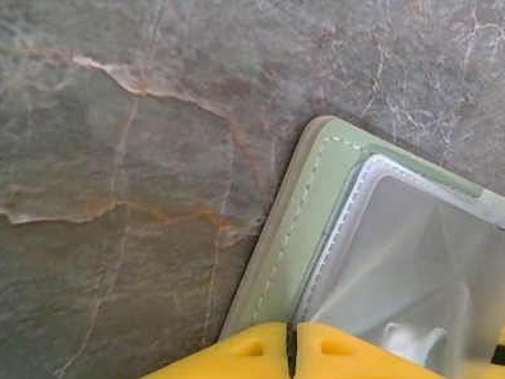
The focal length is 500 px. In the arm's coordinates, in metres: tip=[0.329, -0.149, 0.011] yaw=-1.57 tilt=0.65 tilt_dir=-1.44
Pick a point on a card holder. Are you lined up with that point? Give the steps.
Card holder: pixel (310, 202)
Spot straight below the gripper: (273, 333)
Gap right in the image ≈ 0.008 m
Gap up in the image ≈ 0.027 m
Image right, in the arm's axes = (cos(yaw), sin(yaw)) = (cos(-1.57), sin(-1.57)) = (0.001, -1.000)
Image up, in the arm's axes = (-sin(yaw), cos(yaw)) = (1.000, 0.001)
Move = gap right * image right + gap up * image up = 0.008 * (0.001, -1.000) + 0.027 * (1.000, 0.001) = (0.027, -0.008) m
Target = tip + move = (0.329, -0.149) + (0.027, -0.008) = (0.356, -0.157) m
Length of the move = sqrt(0.027^2 + (-0.008)^2) = 0.028 m
Lined up (within 0.02 m)? 0.028 >= 0.02, so no
